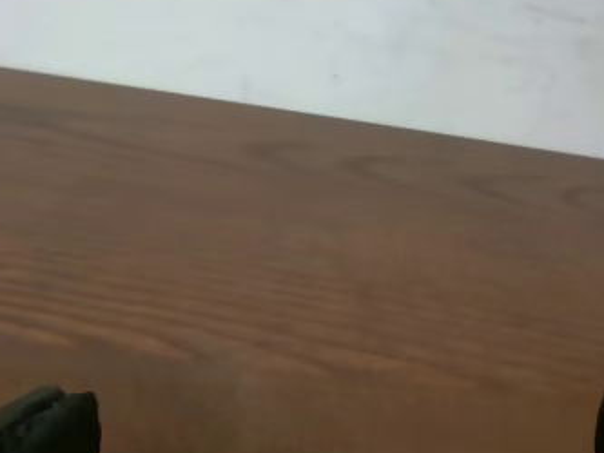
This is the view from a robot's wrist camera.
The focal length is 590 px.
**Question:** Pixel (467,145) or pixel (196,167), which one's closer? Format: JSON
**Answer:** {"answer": "pixel (196,167)"}

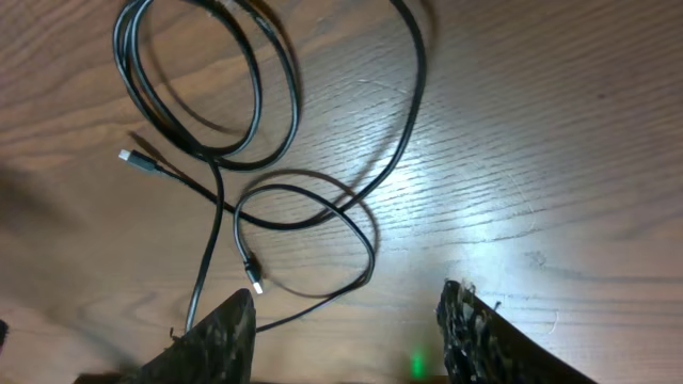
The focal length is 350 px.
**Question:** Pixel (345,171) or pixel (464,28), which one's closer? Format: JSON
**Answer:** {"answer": "pixel (464,28)"}

